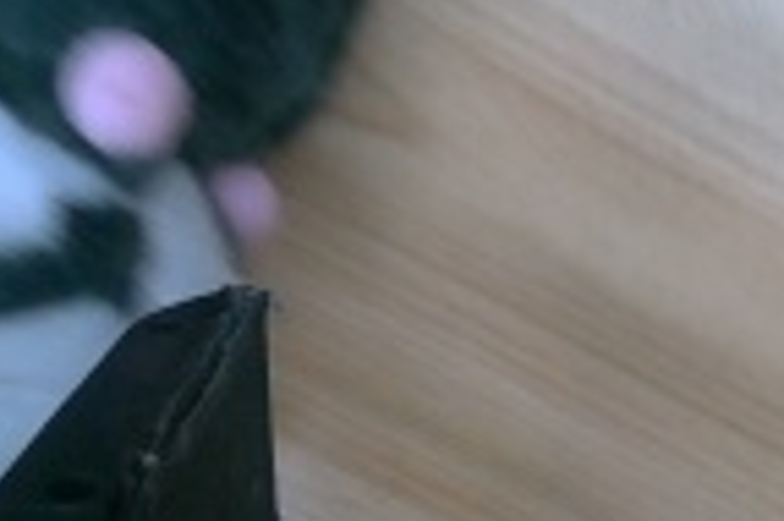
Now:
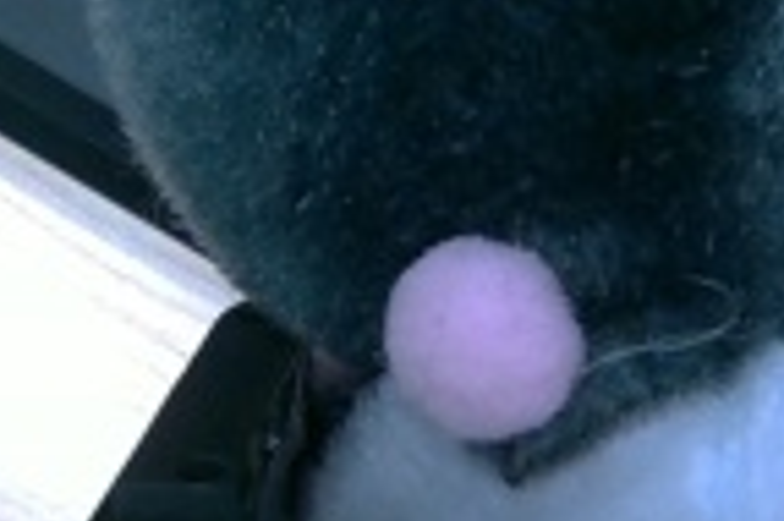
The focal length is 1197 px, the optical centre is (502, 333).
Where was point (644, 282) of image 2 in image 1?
moved
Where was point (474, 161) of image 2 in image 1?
moved
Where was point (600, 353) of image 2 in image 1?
moved
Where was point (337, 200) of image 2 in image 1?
moved
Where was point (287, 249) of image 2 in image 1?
moved
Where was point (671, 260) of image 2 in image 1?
moved
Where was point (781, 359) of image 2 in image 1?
moved
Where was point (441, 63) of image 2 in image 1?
moved
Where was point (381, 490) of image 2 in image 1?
moved
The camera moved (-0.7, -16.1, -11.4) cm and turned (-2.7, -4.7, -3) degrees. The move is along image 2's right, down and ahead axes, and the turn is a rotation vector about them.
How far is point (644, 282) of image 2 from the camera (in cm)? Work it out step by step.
Match in image 1: it moved, so can't triangulate
Estimated depth ~ 6.9 cm
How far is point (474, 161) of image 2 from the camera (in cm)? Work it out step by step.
Match in image 1: it moved, so can't triangulate
Estimated depth ~ 6.8 cm
